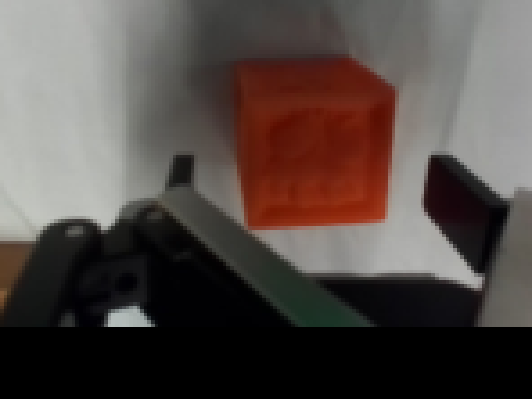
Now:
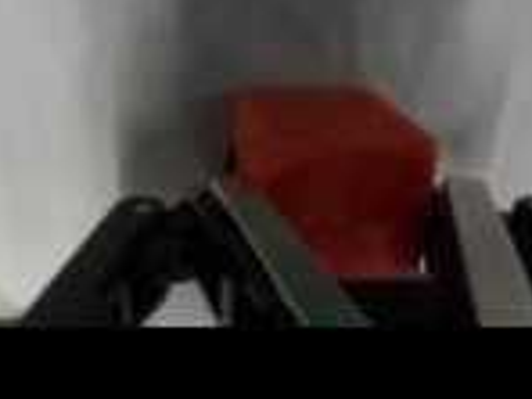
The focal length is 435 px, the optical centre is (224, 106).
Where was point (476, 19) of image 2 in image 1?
[432, 3]
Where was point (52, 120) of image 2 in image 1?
[77, 74]
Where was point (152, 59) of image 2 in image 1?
[163, 26]
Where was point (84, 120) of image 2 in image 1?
[104, 75]
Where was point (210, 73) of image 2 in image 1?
[210, 40]
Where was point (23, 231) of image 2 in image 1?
[49, 168]
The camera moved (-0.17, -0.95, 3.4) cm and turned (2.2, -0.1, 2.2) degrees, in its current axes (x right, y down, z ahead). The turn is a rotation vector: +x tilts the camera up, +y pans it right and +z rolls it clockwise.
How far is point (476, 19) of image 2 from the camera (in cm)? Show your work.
Same point in image 1: (432, 3)
Lens distortion: small
With the camera's turn undone = (432, 3) rotated by (-2.2, 0.1, -2.2) degrees = (427, 13)
Disparity in x = 427 - 476 = -49 px
Pixels from centre = 427 - 224 = 203 px
Depth = (focal length * move right - pixels from centre * move ahead) / disparity = (435 * (-0.17) - 203 * 3.4) / (-49) = (-73.95 - 690.2) / (-49) = -764.15 / (-49) = 15.6 cm
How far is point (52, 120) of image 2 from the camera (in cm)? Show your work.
Same point in image 1: (77, 74)
Lens distortion: small
With the camera's turn undone = (77, 74) rotated by (-2.2, 0.1, -2.2) degrees = (77, 96)
Disparity in x = 77 - 52 = 25 px
Pixels from centre = 77 - 224 = -147 px
Depth = (focal length * move right - pixels from centre * move ahead) / disparity = (435 * (-0.17) - (-147) * 3.4) / 25 = (-73.95 - (-499.8)) / 25 = 425.85 / 25 = 17.0 cm
